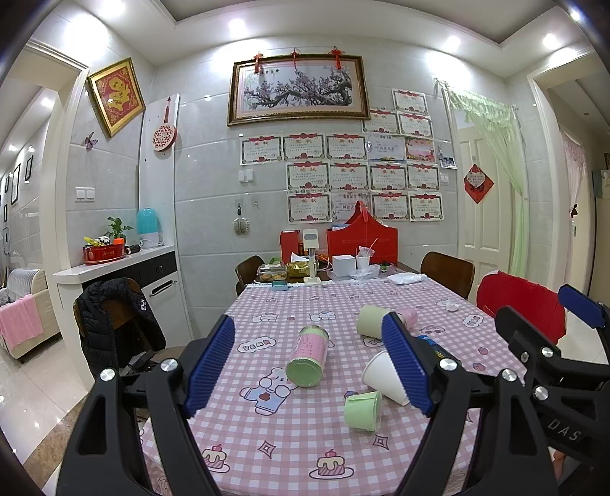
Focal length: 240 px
If I'm looking through this camera, how far away is the spot at pixel <428, 414>?
a) 6.0 cm
b) 8.9 cm
Answer: a
How much distance lies between the spot at pixel <428, 414> and the spot at pixel <183, 156>, point to point?
a) 112.7 cm
b) 300.1 cm
c) 69.1 cm
d) 183.9 cm
Answer: d
I want to know how far the spot at pixel <277, 178> is from the camera.
a) 147.3 cm
b) 67.4 cm
Answer: a
How much distance separates the camera from the spot at pixel <133, 308>?
a) 86.6 cm
b) 47.2 cm
c) 25.7 cm
d) 158.8 cm
Answer: a
i need the depth for the spot at pixel <183, 156>
a) 202.5 cm
b) 102.5 cm
c) 144.1 cm
d) 72.9 cm
Answer: c
Camera-to-spot at pixel <387, 228> range?
a) 523.6 cm
b) 130.9 cm
c) 261.8 cm
d) 65.5 cm
Answer: b
